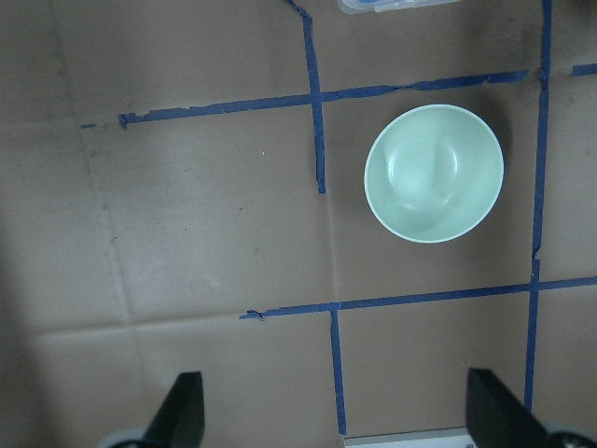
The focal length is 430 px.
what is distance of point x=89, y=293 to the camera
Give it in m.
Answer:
The depth is 0.505 m.
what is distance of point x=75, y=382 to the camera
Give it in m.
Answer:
The depth is 0.537 m.
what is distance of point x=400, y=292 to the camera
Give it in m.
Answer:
The depth is 0.509 m.
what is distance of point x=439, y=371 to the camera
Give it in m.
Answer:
The depth is 0.537 m.
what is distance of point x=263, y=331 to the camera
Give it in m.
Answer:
The depth is 0.520 m.
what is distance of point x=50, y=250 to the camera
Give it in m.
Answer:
The depth is 0.490 m.
